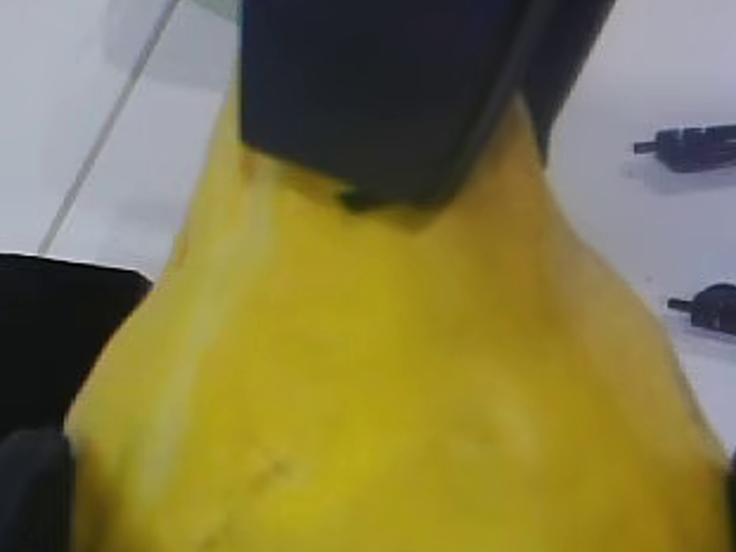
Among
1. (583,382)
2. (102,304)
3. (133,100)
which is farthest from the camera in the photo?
(133,100)

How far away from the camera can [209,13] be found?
0.561 meters

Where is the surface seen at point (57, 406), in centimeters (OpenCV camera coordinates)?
(-9.5, 4.0, 36.2)

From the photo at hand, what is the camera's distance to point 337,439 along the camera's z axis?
0.100 metres

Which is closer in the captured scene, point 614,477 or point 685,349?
point 614,477

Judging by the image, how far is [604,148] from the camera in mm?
424

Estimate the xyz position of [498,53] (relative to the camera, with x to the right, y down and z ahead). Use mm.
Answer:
(10, -17, 86)

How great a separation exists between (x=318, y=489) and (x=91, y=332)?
28.3 centimetres

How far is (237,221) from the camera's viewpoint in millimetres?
107

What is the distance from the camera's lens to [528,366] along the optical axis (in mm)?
103

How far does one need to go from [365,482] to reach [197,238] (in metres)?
0.029

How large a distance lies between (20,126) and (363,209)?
1.706ft

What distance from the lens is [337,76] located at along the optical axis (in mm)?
91

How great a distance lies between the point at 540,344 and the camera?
0.343ft

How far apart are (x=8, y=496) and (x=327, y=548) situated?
29 millimetres

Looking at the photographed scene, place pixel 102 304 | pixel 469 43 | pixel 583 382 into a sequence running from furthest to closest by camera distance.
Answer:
pixel 102 304, pixel 583 382, pixel 469 43

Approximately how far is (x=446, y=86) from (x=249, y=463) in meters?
0.037

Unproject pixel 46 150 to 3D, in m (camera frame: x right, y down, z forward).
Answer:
(-0.158, -0.062, 0.571)

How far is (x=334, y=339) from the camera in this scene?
4.00 inches

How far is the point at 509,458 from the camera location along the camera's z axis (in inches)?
3.95

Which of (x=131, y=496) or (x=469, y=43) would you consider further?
(x=131, y=496)

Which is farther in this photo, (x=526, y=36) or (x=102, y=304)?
(x=102, y=304)
